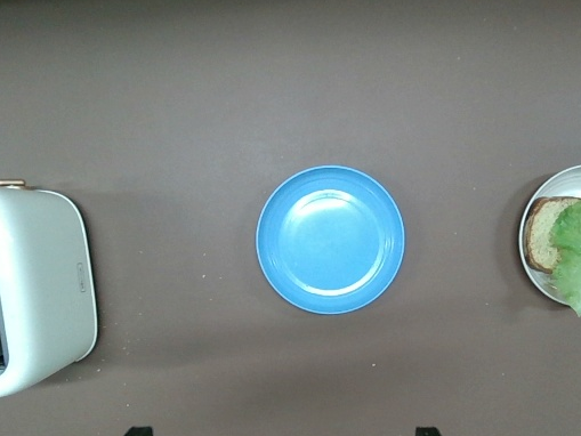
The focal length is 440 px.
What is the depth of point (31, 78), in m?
0.574
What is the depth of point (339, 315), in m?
0.627
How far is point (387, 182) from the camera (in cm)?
61.1
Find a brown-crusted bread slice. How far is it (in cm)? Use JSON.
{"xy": [542, 255], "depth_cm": 60.9}
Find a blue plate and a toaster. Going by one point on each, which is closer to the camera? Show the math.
Blue plate: pixel (329, 226), depth: about 60.4 cm
Toaster: pixel (19, 297), depth: about 44.6 cm
Compare the depths: 44.6 < 60.4
Answer: toaster
